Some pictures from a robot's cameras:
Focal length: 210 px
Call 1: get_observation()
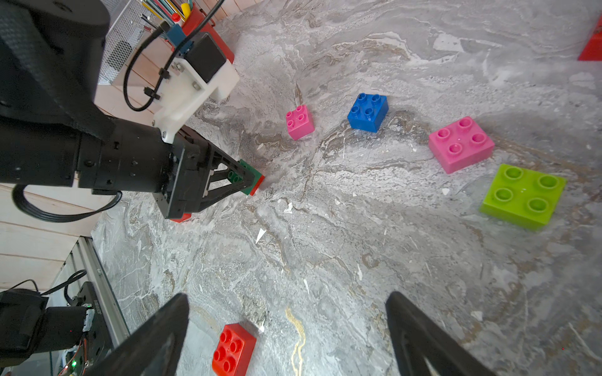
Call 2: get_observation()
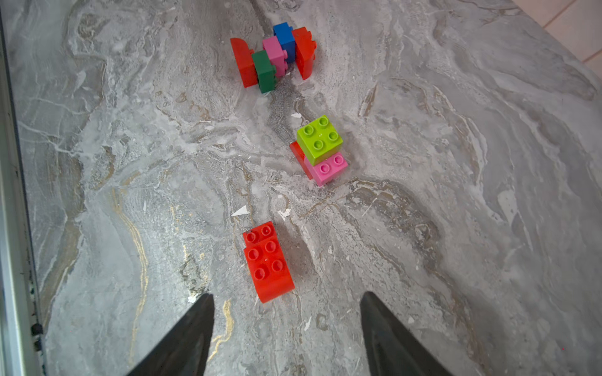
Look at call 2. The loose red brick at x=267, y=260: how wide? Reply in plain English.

Around 3 cm across.

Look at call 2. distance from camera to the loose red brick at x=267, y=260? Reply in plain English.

19 cm from the camera.

